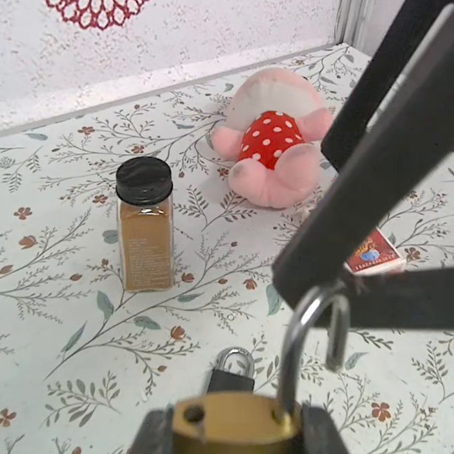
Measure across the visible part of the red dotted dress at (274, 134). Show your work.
Real size ≈ 6.7 cm
Edge pixels: (246, 158), (293, 119)
Apparent size = √((293 - 246)² + (158 - 119)²) = 61 px
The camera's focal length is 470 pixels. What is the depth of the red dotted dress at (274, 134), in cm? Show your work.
Depth = focal length · real size / apparent size = 470 · 6.7 / 61 = 51.6 cm
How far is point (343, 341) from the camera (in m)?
0.106
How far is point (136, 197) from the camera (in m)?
0.345
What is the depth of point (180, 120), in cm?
61.5
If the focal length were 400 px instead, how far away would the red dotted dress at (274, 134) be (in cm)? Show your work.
Depth = focal length · real size / apparent size = 400 · 6.7 / 61 = 43.9 cm
